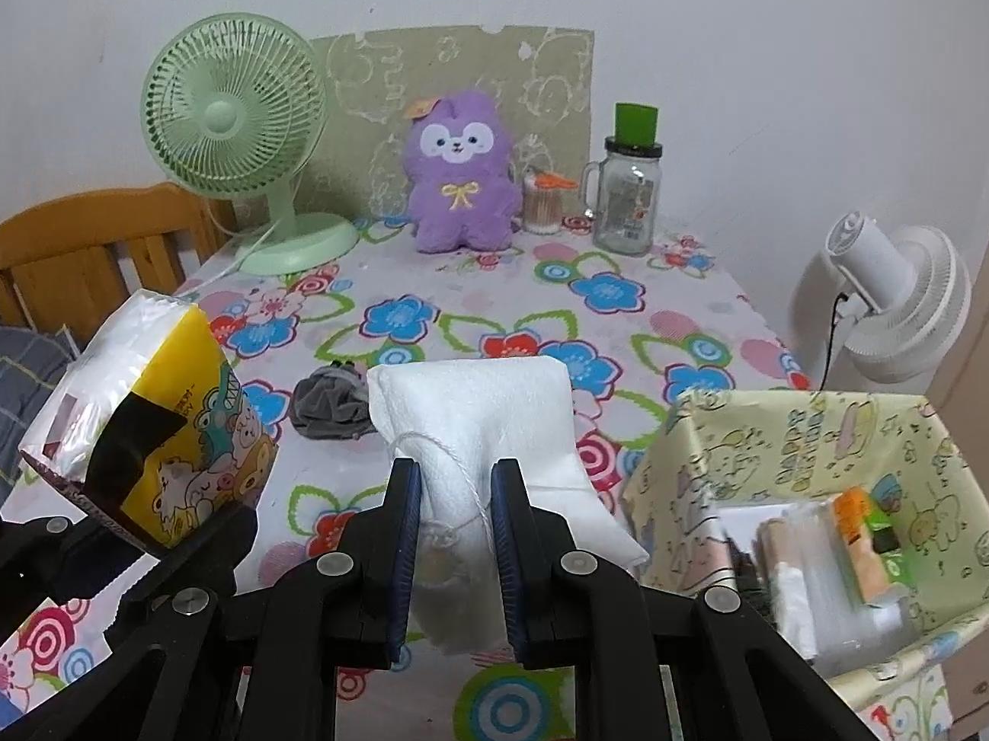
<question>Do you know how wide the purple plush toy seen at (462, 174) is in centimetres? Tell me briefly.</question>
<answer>Just about 13.1 cm.</answer>
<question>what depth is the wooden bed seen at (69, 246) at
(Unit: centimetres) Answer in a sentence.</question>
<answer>The depth is 69.0 cm.</answer>
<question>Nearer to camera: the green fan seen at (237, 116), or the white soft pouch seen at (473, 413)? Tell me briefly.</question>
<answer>Going with the white soft pouch.</answer>
